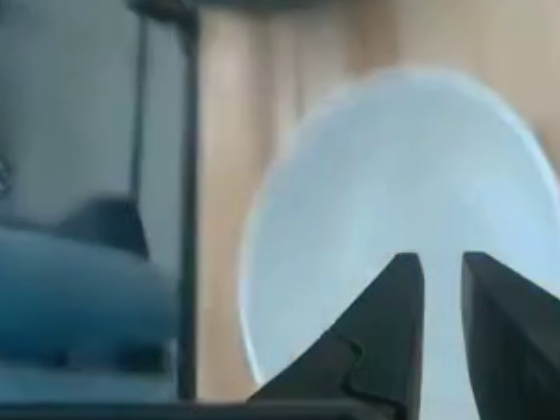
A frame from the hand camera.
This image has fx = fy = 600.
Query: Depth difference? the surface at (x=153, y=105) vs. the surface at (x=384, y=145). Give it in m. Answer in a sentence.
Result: Relative to the camera, the surface at (x=153, y=105) is deeper than the surface at (x=384, y=145) by 1.962 meters.
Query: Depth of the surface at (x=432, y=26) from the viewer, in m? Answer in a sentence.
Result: The surface at (x=432, y=26) has a depth from the camera of 0.312 meters.
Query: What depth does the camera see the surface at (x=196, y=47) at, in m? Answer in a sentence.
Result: Measured from the camera, the surface at (x=196, y=47) is 0.478 meters away.
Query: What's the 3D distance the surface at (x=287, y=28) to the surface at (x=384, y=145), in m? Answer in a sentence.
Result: The surface at (x=287, y=28) and the surface at (x=384, y=145) sit about 0.173 meters from each other.
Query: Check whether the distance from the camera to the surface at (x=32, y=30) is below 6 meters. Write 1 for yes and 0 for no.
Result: 1
